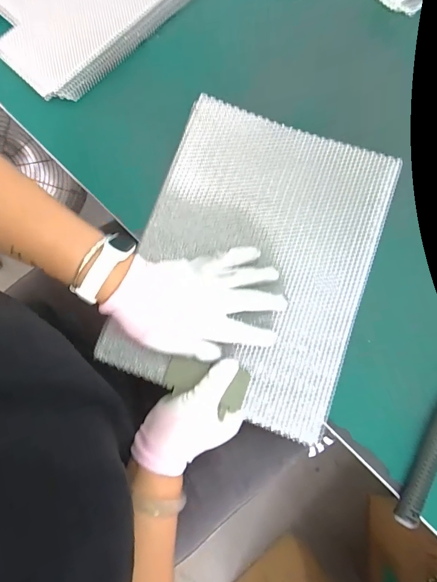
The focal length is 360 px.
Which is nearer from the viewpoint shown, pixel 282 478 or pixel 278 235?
pixel 278 235

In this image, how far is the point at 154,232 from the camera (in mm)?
413

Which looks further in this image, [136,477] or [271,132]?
[271,132]

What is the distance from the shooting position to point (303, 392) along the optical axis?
1.229 feet

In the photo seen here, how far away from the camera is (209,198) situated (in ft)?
1.387

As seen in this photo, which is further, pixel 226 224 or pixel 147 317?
pixel 226 224

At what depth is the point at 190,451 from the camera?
1.181ft

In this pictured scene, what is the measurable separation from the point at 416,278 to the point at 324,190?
0.163m

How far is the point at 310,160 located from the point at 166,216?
182mm

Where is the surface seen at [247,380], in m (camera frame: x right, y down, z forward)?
(0.031, 0.094, 0.379)

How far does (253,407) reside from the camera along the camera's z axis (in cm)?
37.2

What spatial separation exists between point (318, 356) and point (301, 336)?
1.05 inches

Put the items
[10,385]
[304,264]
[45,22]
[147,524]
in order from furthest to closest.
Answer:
1. [45,22]
2. [304,264]
3. [147,524]
4. [10,385]

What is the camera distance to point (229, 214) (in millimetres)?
420

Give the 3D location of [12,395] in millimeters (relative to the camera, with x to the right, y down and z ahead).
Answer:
(-128, 65, 225)

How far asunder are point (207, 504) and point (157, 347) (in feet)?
0.933

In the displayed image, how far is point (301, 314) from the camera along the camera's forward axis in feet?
1.295

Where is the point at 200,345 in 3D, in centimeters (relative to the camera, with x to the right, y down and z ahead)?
(-1.8, 5.5, 36.4)

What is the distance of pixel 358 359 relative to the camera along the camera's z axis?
46.1 cm

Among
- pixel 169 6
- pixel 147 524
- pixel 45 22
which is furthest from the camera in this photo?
pixel 45 22

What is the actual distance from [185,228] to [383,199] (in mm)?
231

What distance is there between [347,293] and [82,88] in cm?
39.8

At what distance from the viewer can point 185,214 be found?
1.370ft
